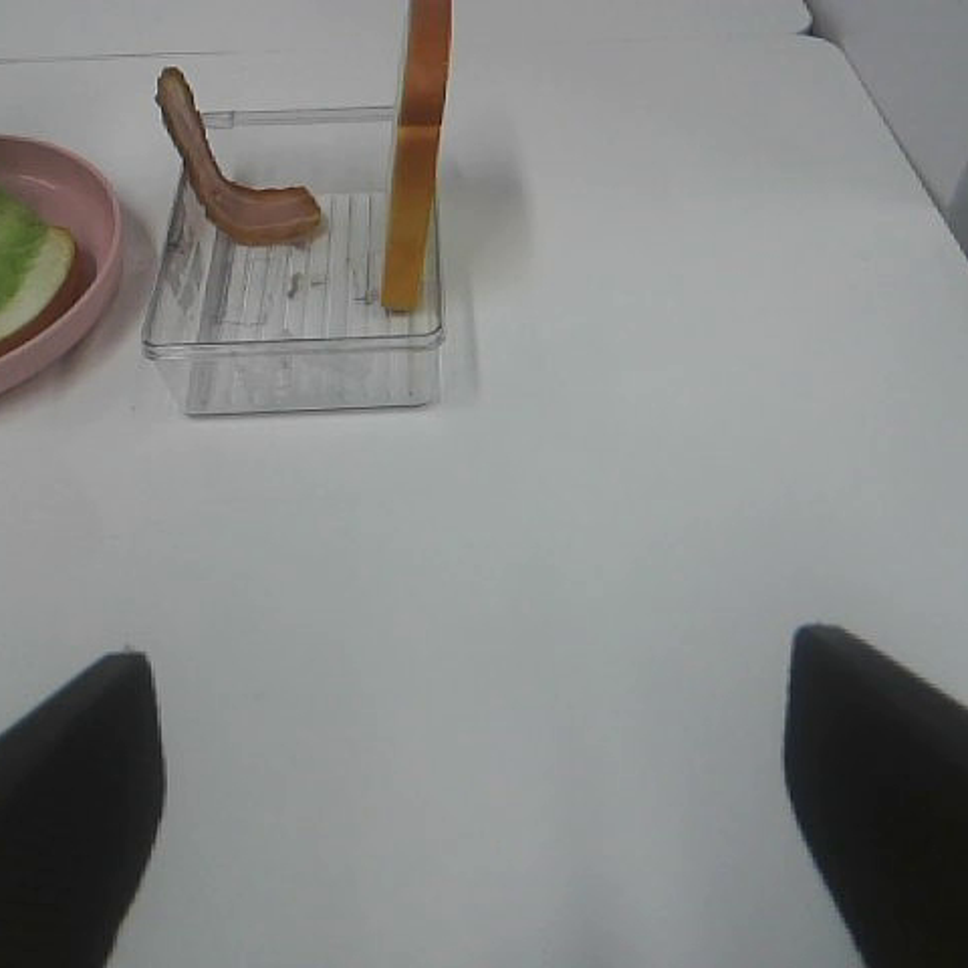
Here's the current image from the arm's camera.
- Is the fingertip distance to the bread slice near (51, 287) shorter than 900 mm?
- Yes
